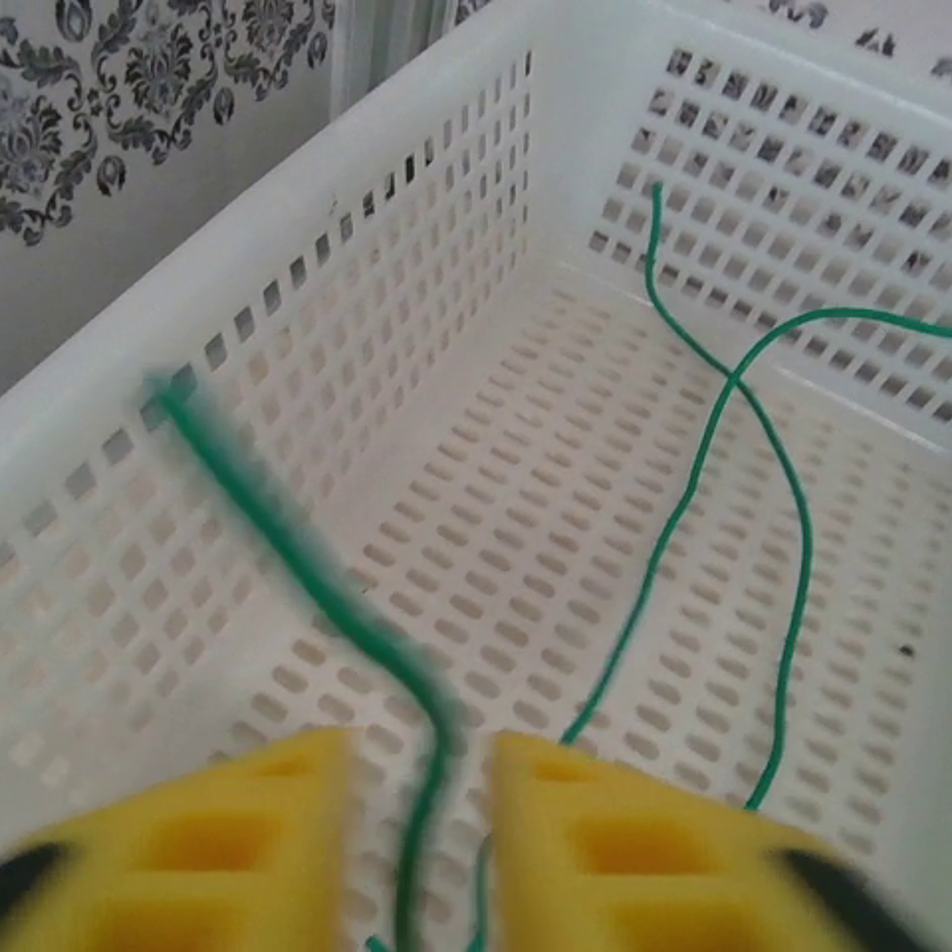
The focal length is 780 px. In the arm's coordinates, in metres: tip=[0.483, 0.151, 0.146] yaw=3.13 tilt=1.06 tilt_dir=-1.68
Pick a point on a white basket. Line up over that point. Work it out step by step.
White basket: at (42, 633)
Where the gripper would land: (338, 893)
Error right in the picture ≈ -0.068 m
Error up in the picture ≈ 0.040 m
Picture right, in the arm's axes = (cos(yaw), sin(yaw)) = (cos(3.13), sin(3.13)) = (-1.000, 0.012)
Picture up, in the arm's axes = (-sin(yaw), cos(yaw)) = (-0.012, -1.000)
Move = error right * picture right + error up * picture up = -0.068 * (-1.000, 0.012) + 0.040 * (-0.012, -1.000) = (0.068, -0.041) m
Goal = tip + move = (0.483, 0.151) + (0.068, -0.041) = (0.551, 0.110) m
Length of the move = sqrt(0.068^2 + (-0.041)^2) = 0.079 m
Lined up before moving (within 0.02 m)? 0.079 >= 0.02, so no
